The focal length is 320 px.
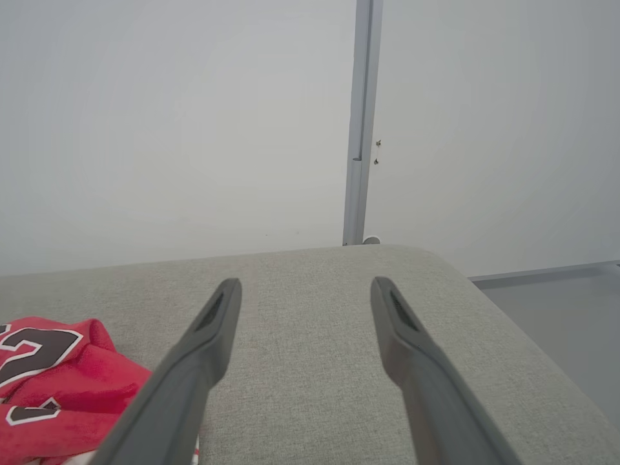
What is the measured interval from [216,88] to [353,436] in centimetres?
52.1

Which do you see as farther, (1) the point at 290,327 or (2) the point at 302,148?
(2) the point at 302,148

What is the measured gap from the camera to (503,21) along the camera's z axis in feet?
2.089

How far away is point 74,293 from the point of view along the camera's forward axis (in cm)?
39.6

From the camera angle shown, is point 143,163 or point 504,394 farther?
point 143,163

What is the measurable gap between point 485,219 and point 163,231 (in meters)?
0.791

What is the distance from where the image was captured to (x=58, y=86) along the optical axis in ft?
1.547

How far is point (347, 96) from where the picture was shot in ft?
1.912

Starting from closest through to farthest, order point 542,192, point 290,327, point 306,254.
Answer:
point 290,327 < point 306,254 < point 542,192

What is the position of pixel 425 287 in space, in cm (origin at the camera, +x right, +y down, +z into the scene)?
(15.6, 7.5, 44.0)

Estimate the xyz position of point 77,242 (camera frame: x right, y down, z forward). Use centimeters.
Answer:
(-43.6, 1.9, 58.2)

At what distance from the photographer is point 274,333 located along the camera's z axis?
0.340m

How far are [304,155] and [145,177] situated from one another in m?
0.292

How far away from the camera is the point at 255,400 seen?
273mm

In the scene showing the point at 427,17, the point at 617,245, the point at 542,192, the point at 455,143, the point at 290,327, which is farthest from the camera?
the point at 617,245

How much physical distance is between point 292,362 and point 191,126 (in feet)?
1.410

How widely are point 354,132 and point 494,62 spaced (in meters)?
0.329

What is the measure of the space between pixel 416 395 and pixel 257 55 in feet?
1.851

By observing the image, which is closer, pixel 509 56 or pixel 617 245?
pixel 509 56

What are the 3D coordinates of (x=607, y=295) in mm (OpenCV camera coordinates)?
(1011, 214, 1100)

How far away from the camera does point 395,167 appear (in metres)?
0.734

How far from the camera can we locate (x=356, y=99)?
2.087ft

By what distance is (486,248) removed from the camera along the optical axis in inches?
36.02
